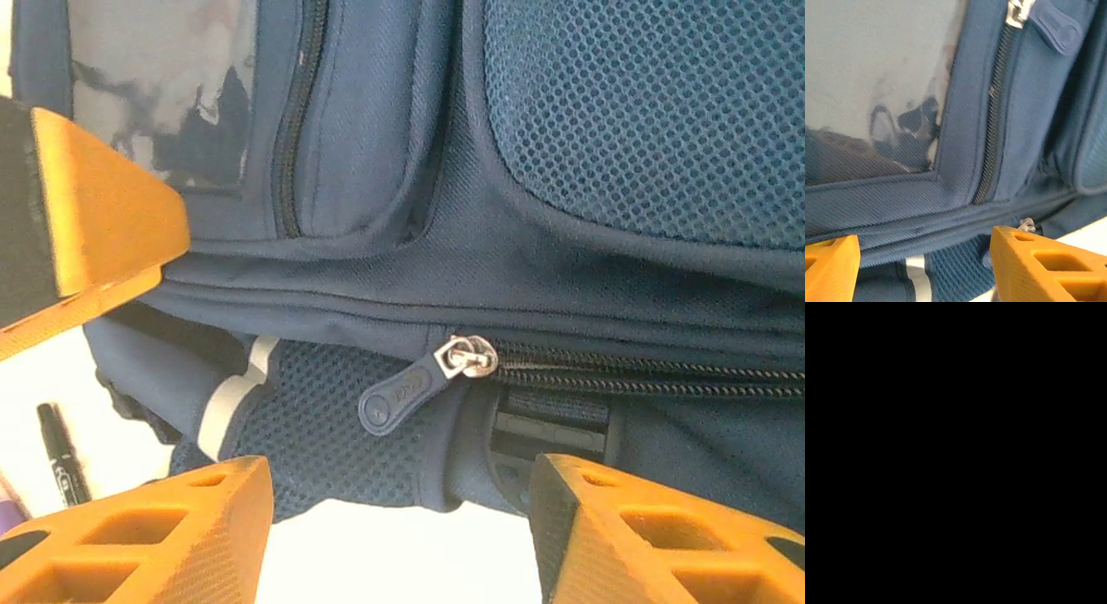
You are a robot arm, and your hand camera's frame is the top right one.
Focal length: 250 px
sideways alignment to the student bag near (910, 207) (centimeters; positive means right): -0.5
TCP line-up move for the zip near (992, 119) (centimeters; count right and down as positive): (3.0, -3.7)
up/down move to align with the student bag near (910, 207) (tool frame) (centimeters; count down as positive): -0.9
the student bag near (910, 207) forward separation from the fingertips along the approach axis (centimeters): 0.7
